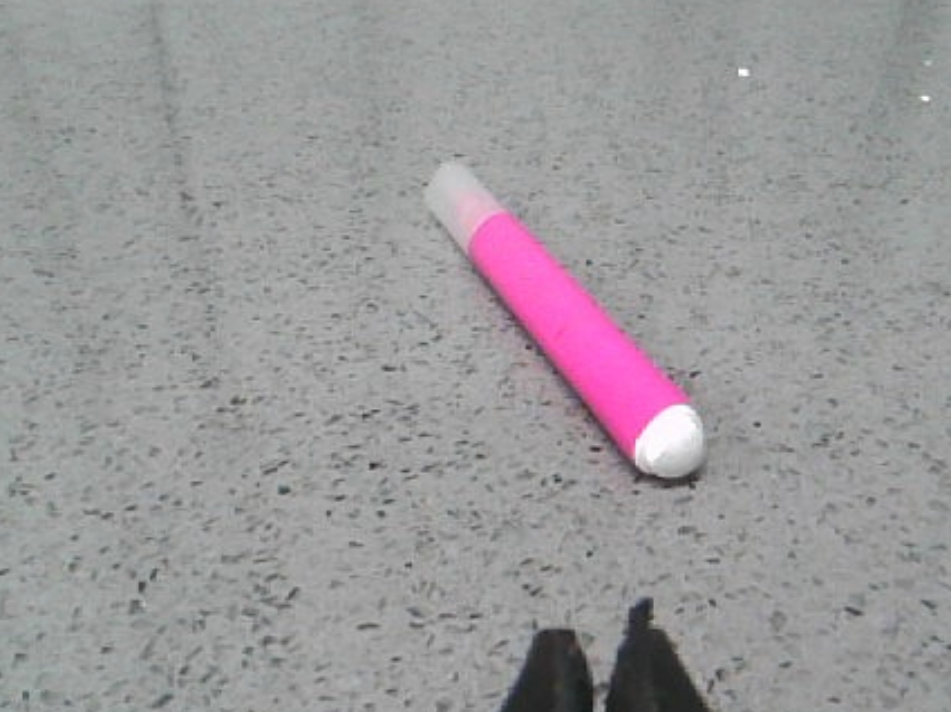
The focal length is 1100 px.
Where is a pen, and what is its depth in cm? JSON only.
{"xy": [636, 404], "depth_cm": 21.0}
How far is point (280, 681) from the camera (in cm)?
17.2
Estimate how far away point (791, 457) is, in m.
0.22
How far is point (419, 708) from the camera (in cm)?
16.8
